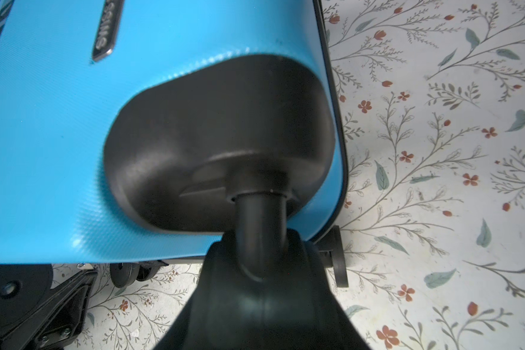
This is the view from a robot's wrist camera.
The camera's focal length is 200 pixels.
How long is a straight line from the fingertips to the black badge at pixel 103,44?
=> Roughly 4.7 in
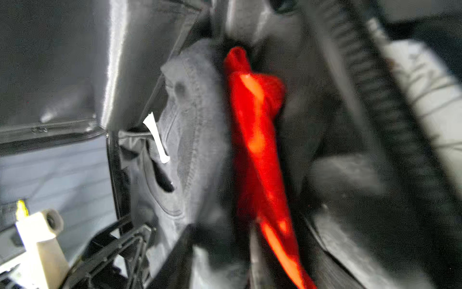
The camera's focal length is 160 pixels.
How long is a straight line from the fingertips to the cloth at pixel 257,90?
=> Roughly 3.1 in
